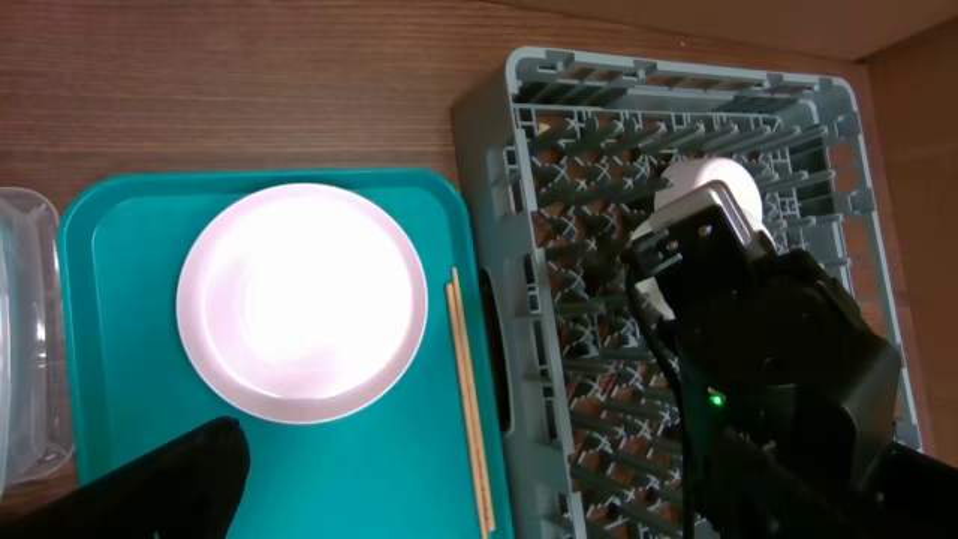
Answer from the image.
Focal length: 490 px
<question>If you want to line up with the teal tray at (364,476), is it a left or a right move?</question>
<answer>Left</answer>
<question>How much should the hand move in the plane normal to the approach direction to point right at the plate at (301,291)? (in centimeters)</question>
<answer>14.4 cm left and 11.5 cm down</answer>
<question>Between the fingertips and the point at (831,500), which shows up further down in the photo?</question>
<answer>The point at (831,500)</answer>
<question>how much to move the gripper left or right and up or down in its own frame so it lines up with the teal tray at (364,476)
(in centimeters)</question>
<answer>9.5 cm left and 25.6 cm down</answer>
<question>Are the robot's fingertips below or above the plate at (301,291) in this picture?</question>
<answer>Below</answer>
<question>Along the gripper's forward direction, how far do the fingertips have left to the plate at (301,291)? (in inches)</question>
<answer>Roughly 10.8 in</answer>
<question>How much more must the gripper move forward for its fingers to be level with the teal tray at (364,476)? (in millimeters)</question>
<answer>Roughly 213 mm</answer>
